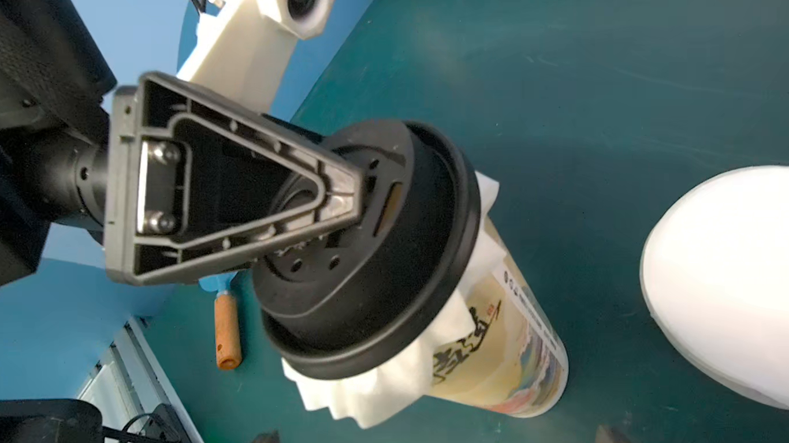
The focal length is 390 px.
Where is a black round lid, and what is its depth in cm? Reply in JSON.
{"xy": [353, 293], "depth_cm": 11.2}
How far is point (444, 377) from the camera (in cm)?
14.5
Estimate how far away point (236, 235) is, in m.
0.128
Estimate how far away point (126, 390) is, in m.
0.494
